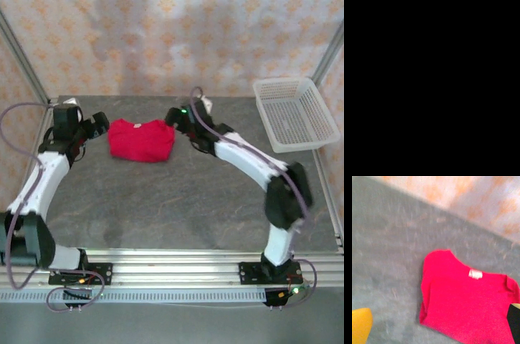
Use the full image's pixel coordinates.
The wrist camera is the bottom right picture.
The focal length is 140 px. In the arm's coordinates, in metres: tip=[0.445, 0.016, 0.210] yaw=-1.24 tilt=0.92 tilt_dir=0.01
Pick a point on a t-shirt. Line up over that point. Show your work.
T-shirt: pixel (467, 305)
Where the gripper would land: (400, 316)
Error right in the image ≈ 0.130 m
Error up in the image ≈ 0.020 m
Image right, in the arm's axes = (cos(yaw), sin(yaw)) = (cos(-1.24), sin(-1.24)) = (0.325, -0.946)
Image up, in the arm's axes = (-sin(yaw), cos(yaw)) = (0.946, 0.325)
Move = error right × image right + error up × image up = 0.130 × (0.325, -0.946) + 0.020 × (0.946, 0.325) = (0.061, -0.116) m
Target = tip + move = (0.445, 0.016) + (0.061, -0.116) = (0.506, -0.100) m
Length of the move = √(0.061² + (-0.116)²) = 0.131 m
Already lined up (within 0.02 m)? 0.131 ≥ 0.02, so no
